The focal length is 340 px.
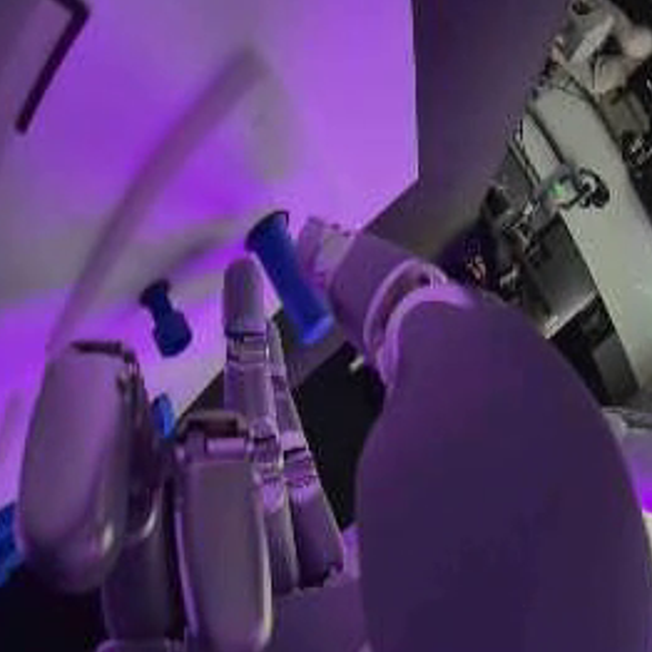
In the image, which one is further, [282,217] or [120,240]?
[282,217]

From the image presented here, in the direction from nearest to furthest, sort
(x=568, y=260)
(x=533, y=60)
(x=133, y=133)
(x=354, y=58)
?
(x=133, y=133) < (x=354, y=58) < (x=533, y=60) < (x=568, y=260)

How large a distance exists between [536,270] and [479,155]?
123.7cm

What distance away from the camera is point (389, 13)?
93 millimetres

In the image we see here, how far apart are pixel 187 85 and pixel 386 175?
0.450 ft

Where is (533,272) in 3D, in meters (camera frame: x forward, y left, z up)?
(1.221, -0.849, 0.201)

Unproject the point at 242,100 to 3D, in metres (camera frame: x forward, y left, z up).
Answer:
(0.087, 0.024, 0.051)

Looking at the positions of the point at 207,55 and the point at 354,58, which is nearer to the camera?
the point at 207,55

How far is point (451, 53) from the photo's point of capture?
0.129 metres

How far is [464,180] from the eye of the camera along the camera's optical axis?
0.988ft

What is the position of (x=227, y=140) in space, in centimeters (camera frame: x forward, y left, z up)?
(9.4, 2.9, 4.5)

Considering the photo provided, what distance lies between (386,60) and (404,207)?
0.494ft

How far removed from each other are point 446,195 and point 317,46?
0.817 ft

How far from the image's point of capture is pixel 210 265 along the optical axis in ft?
0.440

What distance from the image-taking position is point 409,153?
0.184 metres

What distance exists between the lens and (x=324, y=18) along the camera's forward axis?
8.2 cm

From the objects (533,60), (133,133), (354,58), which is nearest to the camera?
(133,133)

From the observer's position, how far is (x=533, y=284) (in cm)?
120.2

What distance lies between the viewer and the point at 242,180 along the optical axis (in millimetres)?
111

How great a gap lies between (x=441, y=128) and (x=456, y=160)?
0.072m

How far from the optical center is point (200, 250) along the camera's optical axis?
0.122 m

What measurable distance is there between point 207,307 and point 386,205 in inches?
5.30
